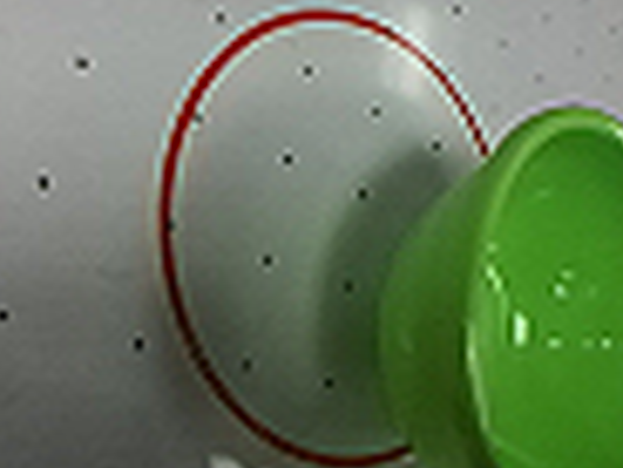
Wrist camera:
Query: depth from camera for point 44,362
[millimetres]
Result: 116 millimetres
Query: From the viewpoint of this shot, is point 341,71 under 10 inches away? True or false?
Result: true
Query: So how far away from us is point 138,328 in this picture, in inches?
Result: 5 inches
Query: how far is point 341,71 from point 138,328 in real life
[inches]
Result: 3 inches
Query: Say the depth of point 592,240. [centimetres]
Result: 18 centimetres
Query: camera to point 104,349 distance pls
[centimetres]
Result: 12 centimetres
